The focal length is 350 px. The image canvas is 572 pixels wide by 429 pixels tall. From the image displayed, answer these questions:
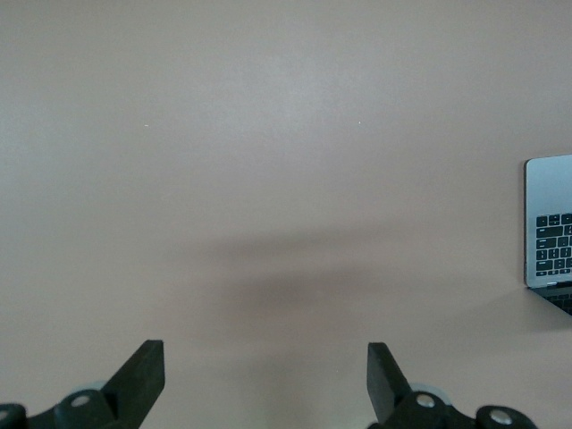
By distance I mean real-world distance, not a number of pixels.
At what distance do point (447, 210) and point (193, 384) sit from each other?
522 mm

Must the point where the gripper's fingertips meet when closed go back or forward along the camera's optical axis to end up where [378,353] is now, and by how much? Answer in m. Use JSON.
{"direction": "back", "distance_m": 0.028}

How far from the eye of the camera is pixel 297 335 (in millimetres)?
587

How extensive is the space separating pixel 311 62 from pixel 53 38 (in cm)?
38.7

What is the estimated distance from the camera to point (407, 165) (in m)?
0.536

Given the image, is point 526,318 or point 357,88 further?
point 526,318

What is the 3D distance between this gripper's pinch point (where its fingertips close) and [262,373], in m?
0.484

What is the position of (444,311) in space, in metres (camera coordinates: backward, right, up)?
(-0.575, 0.260, -0.155)

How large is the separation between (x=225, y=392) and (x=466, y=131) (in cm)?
59.0

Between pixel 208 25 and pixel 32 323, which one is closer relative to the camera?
pixel 208 25

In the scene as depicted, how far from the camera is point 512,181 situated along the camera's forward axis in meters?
0.538

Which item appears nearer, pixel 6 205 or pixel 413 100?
pixel 413 100

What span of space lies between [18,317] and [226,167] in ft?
1.471

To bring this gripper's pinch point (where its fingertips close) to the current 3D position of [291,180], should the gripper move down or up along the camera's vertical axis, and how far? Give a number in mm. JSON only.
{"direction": "up", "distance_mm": 122}

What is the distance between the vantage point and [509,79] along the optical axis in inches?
20.18

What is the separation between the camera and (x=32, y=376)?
0.610 m

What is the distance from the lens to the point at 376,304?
1.886ft

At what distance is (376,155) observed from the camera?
1.752 ft

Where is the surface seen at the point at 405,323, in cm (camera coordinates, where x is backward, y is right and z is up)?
(-58.0, 19.6, -17.6)

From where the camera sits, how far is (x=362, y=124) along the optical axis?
20.74 inches

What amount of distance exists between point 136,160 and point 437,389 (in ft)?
2.079

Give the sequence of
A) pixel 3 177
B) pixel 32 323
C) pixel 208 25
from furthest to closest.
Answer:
1. pixel 32 323
2. pixel 3 177
3. pixel 208 25

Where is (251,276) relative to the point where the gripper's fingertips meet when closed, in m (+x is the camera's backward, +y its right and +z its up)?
(-0.406, -0.051, -0.033)

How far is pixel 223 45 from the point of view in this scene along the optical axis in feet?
1.676

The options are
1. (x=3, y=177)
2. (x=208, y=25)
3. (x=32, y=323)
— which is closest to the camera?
(x=208, y=25)

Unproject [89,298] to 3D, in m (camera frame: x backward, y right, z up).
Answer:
(-0.583, -0.337, -0.137)

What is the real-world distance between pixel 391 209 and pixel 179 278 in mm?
364
